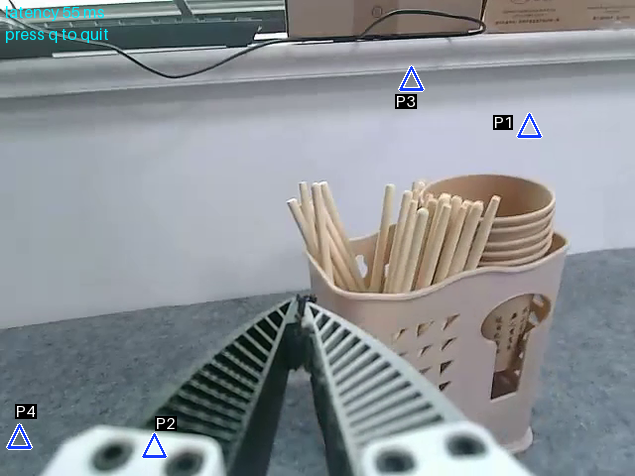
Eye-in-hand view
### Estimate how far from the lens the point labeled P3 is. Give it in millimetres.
It's about 446 mm away.

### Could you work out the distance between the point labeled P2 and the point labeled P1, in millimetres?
I get 508 mm.

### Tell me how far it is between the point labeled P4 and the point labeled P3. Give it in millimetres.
463 mm or so.

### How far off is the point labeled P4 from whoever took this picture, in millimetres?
It's about 350 mm away.

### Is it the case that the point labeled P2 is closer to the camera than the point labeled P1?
yep

